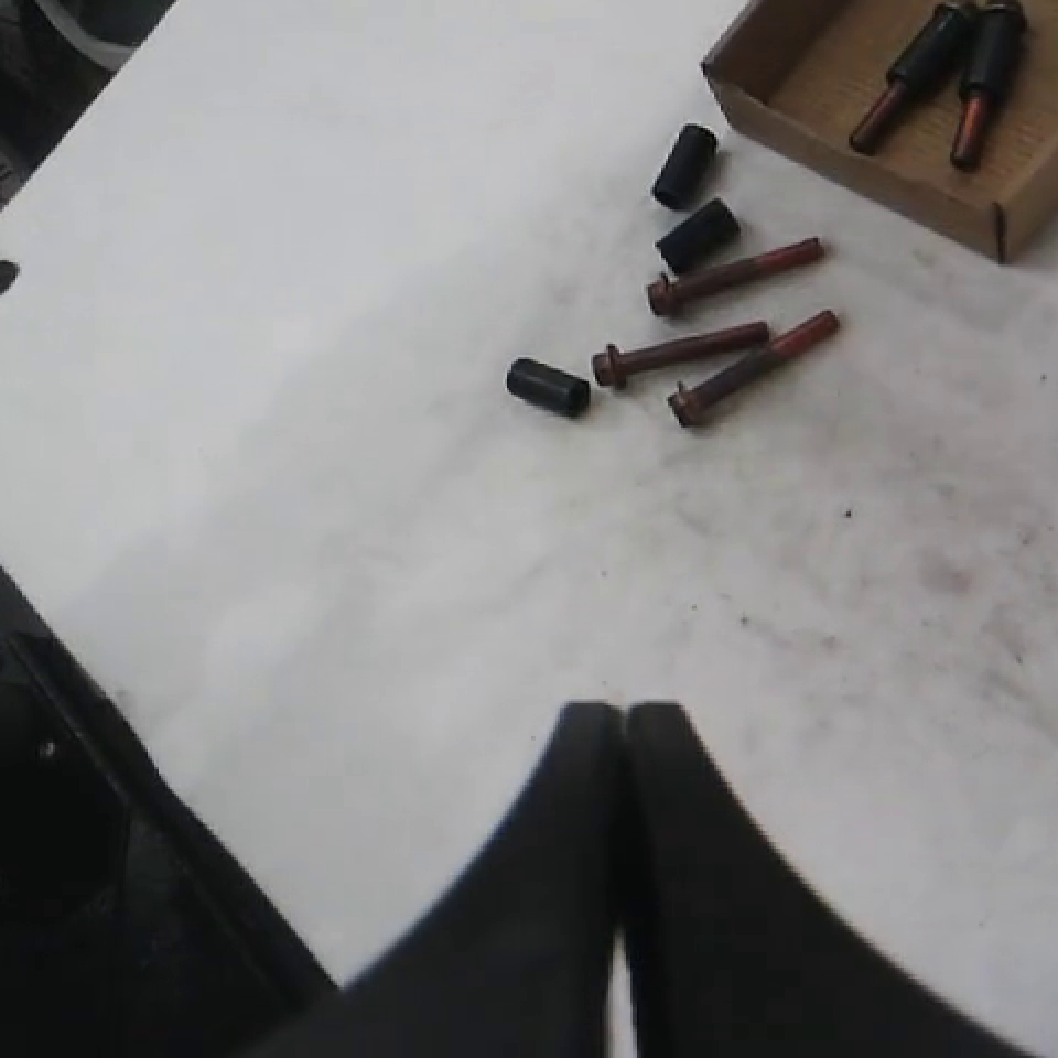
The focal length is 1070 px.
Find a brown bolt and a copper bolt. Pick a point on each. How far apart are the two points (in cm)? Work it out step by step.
Brown bolt: at (666, 296), depth ≈ 44.8 cm
Copper bolt: at (613, 364), depth ≈ 44.5 cm
Offset in the image plane ≈ 3.6 cm
Depth offset = 44.8 - 44.5 = 0.3 cm
Total distance = √(offset in the image plane² + depth offset²) = √(3.6² + 0.3²) = 3.6 cm
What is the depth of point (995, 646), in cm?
36.0
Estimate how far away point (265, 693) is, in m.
0.470
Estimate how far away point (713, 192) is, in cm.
47.6
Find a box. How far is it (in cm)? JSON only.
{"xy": [794, 71], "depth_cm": 48.1}
